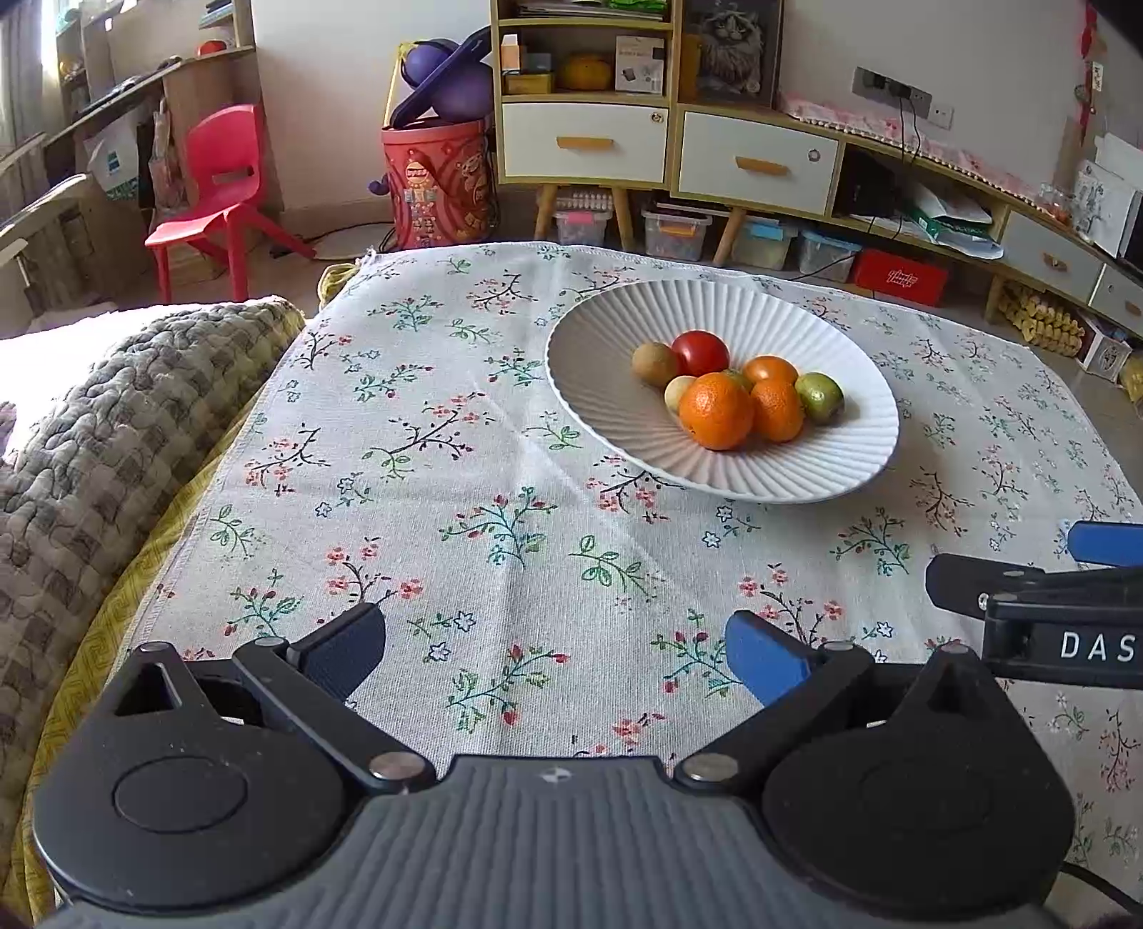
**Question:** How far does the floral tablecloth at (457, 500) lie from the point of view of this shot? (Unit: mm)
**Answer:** around 267 mm

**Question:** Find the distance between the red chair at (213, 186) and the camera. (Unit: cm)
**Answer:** around 103.1 cm

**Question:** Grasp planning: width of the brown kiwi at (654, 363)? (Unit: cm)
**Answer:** around 2.8 cm

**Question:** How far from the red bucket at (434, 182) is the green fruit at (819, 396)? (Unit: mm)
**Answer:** around 1115 mm

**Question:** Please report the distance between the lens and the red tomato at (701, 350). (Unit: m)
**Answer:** around 0.305 m

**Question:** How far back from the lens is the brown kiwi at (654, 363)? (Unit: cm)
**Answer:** around 30.1 cm

